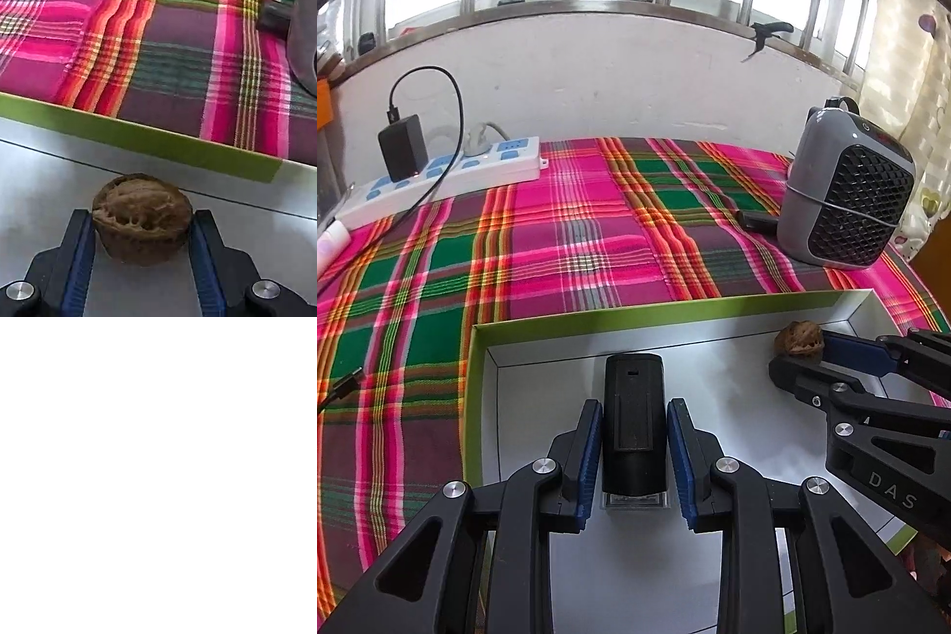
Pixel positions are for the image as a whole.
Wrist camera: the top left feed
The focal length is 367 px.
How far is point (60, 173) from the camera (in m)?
0.140
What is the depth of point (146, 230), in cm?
10.6
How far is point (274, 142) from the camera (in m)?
0.148
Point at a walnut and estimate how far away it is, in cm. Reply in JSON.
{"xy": [141, 217], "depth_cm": 10.6}
